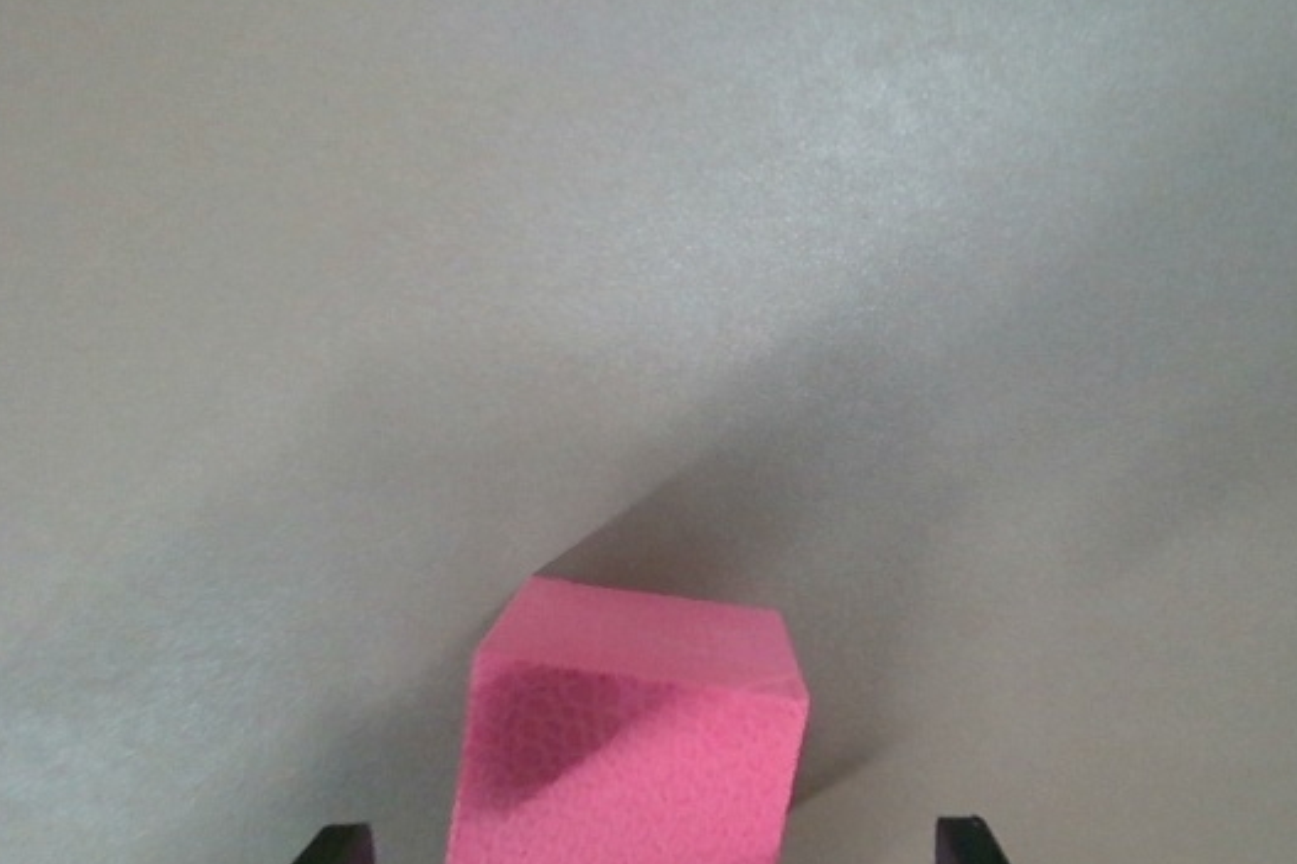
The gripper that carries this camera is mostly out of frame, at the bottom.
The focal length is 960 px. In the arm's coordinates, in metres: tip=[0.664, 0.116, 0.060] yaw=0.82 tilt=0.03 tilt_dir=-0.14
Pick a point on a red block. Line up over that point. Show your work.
Red block: pixel (623, 816)
Where the gripper would land: (660, 813)
Error right in the image ≈ -0.007 m
Error up in the image ≈ 0.000 m
Image right, in the arm's axes = (cos(yaw), sin(yaw)) = (cos(0.82), sin(0.82)) = (0.682, 0.731)
Image up, in the arm's axes = (-sin(yaw), cos(yaw)) = (-0.731, 0.682)
Move = error right × image right + error up × image up = -0.007 × (0.682, 0.731) + 0.000 × (-0.731, 0.682) = (-0.005, -0.005) m
Goal = tip + move = (0.664, 0.116) + (-0.005, -0.005) = (0.659, 0.111) m
Distance to move = √((-0.005)² + (-0.005)²) = 0.007 m
Lined up before moving (within 0.02 m)? 0.007 < 0.02, so yes
